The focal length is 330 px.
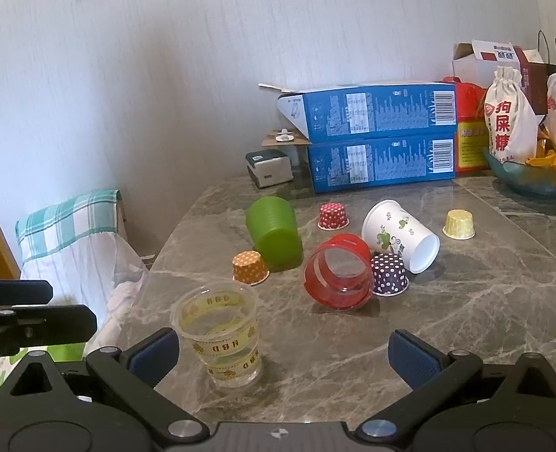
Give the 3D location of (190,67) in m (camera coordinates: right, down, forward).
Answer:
(-0.232, -0.429, 0.795)

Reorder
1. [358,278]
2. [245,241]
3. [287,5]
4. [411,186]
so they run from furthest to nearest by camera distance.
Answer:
[287,5] > [411,186] > [245,241] > [358,278]

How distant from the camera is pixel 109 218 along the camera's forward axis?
0.850 metres

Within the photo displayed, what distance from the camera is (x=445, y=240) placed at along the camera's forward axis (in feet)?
1.387

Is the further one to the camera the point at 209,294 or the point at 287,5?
the point at 287,5

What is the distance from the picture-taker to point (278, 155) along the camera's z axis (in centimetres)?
78.6

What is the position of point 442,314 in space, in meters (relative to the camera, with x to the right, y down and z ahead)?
(0.167, 0.087, 0.296)

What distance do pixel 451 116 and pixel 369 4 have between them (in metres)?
0.411

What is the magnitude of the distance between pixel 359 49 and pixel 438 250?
628 mm

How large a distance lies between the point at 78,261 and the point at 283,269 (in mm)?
738

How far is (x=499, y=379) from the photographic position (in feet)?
0.226

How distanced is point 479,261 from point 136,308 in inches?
17.88

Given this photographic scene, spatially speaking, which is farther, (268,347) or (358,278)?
(358,278)

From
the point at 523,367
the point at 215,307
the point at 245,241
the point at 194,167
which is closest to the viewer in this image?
the point at 523,367

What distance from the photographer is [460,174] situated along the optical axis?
0.648 metres

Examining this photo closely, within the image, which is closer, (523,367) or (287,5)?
(523,367)

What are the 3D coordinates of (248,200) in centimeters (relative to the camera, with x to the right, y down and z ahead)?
(-6.2, -5.6, 71.2)

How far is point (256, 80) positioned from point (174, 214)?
1.495 feet

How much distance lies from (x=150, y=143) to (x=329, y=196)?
0.549 meters

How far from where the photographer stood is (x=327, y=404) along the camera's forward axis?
23.4 cm

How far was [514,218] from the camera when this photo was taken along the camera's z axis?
17.17 inches

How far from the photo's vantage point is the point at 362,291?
0.338 m

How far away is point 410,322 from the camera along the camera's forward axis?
298mm
